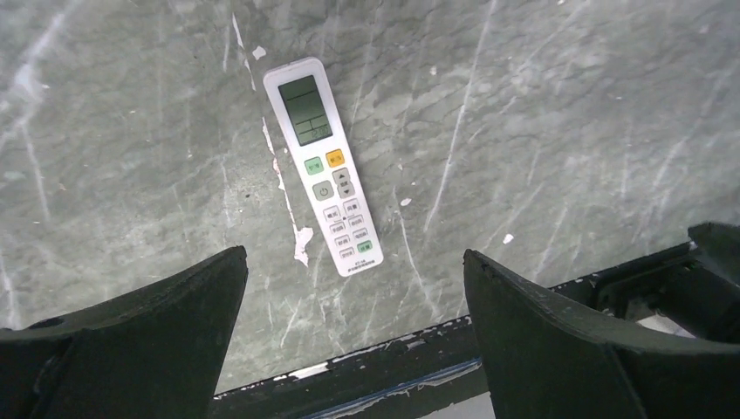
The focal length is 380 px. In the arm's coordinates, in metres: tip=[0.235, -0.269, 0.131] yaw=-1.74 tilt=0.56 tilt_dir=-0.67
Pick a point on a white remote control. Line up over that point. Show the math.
White remote control: pixel (297, 82)
Going straight down, the gripper lands at: (315, 178)
Gap right in the picture ≈ -0.008 m
Gap up in the picture ≈ 0.058 m
Picture right, in the arm's axes = (cos(yaw), sin(yaw)) = (cos(-1.74), sin(-1.74)) = (-0.168, -0.986)
Picture up, in the arm's axes = (-sin(yaw), cos(yaw)) = (0.986, -0.168)
Move = gap right * picture right + gap up * picture up = -0.008 * (-0.168, -0.986) + 0.058 * (0.986, -0.168) = (0.059, -0.002) m
New position = tip + move = (0.235, -0.269) + (0.059, -0.002) = (0.294, -0.271) m
Distance to move = sqrt(0.059^2 + (-0.002)^2) = 0.059 m
Lined up before moving (within 0.02 m)? 0.059 >= 0.02, so no
